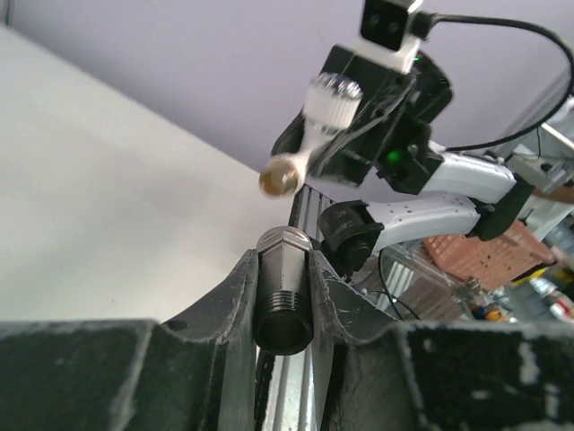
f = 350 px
Taking the top-left corner as the origin, which would have the minimum y pixel coordinate, the ribbed knob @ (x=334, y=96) or the dark-grey metal fitting? The ribbed knob
Would a student be correct in claiming the camera is closer to the ribbed knob than to the dark-grey metal fitting? No
With fake shallow focus locked on the nearest part of the scene, which of the dark-grey metal fitting or the ribbed knob would look crisper? The dark-grey metal fitting
If a banner gradually covered the image from the top down, which of the ribbed knob or the dark-grey metal fitting would be hidden first? The ribbed knob
